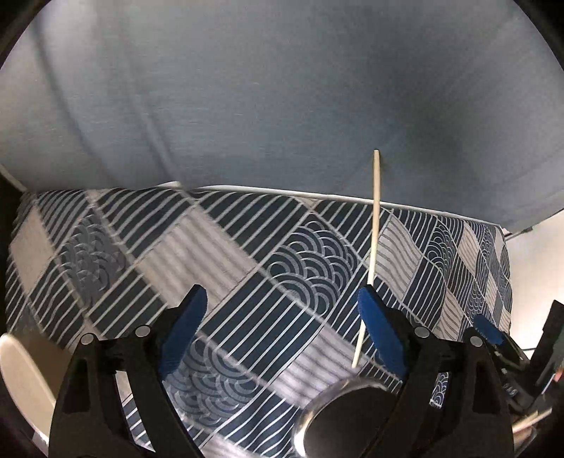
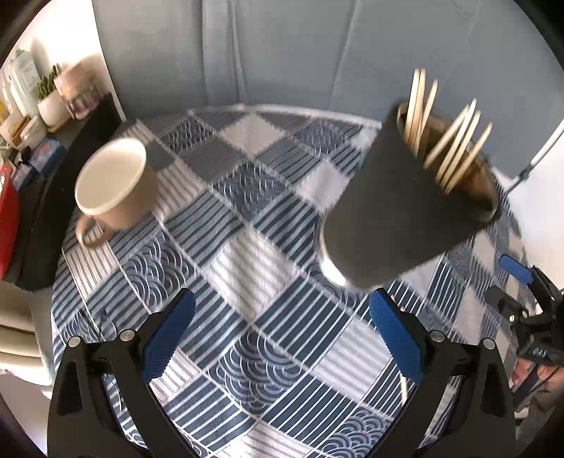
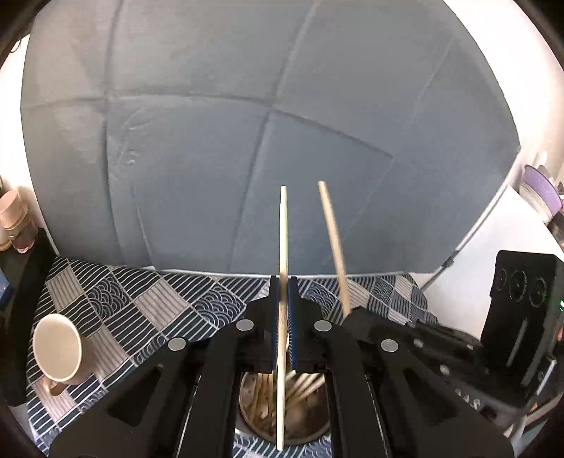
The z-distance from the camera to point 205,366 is 56 millimeters.
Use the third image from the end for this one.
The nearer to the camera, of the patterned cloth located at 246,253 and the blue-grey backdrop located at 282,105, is the blue-grey backdrop.
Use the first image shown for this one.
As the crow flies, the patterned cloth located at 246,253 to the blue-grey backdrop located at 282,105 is 120 millimeters.
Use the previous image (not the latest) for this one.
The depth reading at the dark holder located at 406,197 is 107 millimeters.
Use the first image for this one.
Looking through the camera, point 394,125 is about 112 millimeters away.
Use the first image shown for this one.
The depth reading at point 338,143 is 134 millimeters.
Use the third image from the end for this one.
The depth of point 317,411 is 141 millimeters.
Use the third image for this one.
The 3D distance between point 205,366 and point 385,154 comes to 332 millimeters.
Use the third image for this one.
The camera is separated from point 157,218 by 284 millimeters.
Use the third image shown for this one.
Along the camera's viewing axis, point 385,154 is 286 millimeters out.
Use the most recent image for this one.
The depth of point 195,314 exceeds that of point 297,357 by 264 millimeters.
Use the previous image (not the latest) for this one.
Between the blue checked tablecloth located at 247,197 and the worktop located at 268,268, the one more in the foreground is the worktop.
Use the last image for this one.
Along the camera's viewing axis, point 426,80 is 207 millimeters out.
